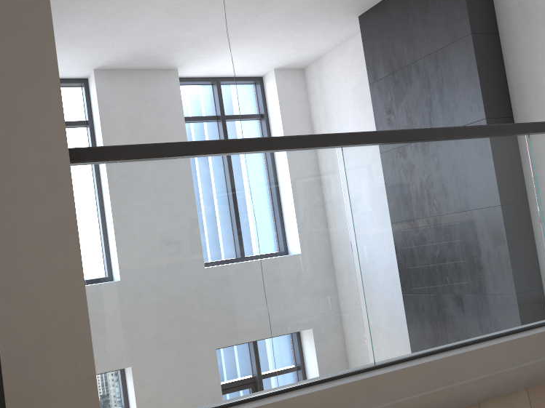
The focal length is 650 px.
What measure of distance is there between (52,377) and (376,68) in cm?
543

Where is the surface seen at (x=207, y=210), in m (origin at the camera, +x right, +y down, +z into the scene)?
(-0.22, 0.02, 2.21)

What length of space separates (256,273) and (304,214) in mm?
291

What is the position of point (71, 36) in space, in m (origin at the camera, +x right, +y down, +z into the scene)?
(-1.93, -1.62, 6.19)

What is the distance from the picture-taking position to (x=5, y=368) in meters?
1.78

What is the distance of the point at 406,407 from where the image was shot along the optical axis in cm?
233

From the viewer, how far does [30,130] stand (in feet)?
6.21

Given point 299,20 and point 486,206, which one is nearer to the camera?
point 486,206

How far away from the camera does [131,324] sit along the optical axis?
2.04 m

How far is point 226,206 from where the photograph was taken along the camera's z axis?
2.24m

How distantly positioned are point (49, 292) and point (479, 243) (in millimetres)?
1749

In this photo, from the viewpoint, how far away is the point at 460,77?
5.60m

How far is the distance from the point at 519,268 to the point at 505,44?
3.31 metres

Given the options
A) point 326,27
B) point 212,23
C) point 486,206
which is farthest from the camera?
point 326,27

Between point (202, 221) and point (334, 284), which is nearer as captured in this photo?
point (202, 221)

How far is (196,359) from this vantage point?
2.12 meters

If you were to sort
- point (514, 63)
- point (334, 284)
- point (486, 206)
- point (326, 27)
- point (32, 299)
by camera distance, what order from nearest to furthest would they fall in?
point (32, 299), point (334, 284), point (486, 206), point (514, 63), point (326, 27)

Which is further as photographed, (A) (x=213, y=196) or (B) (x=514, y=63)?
(B) (x=514, y=63)

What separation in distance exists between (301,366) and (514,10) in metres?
4.28

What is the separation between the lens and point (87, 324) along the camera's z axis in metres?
1.89

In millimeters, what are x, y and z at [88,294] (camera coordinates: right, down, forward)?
(-570, 282, 1995)

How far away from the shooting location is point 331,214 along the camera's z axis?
2422 mm

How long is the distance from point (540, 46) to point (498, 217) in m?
3.01
